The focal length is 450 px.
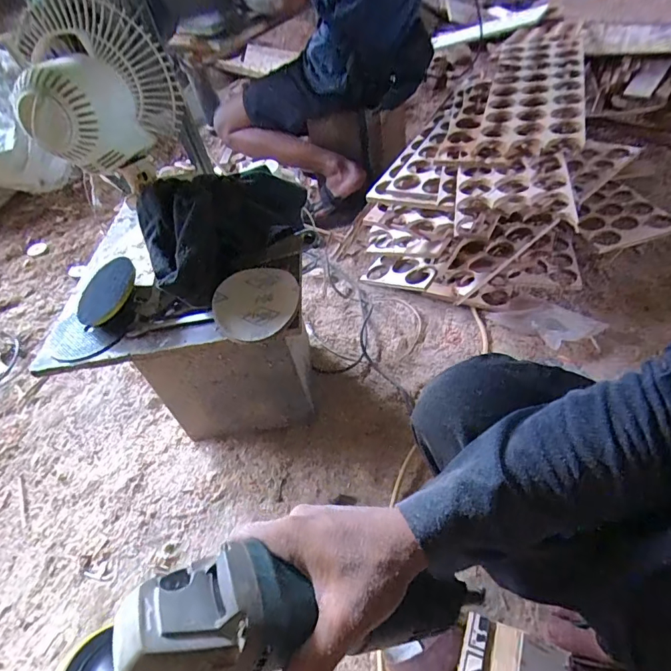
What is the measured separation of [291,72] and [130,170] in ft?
2.42

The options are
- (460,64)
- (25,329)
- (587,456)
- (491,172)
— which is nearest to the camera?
(587,456)

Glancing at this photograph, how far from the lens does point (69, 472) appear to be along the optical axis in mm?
767

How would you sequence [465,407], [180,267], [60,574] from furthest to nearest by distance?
1. [60,574]
2. [180,267]
3. [465,407]

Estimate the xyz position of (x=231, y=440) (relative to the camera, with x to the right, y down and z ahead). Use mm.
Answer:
(-178, 179, 761)

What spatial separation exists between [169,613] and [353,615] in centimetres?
10.2

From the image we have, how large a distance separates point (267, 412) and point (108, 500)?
0.29 m

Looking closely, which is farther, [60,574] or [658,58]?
[658,58]

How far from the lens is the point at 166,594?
9.91 inches

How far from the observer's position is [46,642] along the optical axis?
59.5 centimetres

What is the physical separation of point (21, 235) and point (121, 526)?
1.02 m

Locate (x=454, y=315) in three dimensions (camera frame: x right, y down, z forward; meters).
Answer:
(0.248, -0.041, 0.934)

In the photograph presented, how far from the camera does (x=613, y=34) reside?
1.21 m

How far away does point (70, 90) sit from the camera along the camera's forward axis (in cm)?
44.3

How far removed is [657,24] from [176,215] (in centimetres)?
145.4

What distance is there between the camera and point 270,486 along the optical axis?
702 mm

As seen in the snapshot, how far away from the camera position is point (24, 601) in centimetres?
64.3

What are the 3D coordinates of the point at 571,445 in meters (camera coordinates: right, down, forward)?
(0.162, 0.076, 0.307)

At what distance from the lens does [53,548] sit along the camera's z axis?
688 mm

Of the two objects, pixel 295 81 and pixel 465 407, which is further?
pixel 295 81

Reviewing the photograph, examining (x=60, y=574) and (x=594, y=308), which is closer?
(x=60, y=574)

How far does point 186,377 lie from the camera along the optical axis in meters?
0.66

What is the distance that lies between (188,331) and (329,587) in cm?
33.6
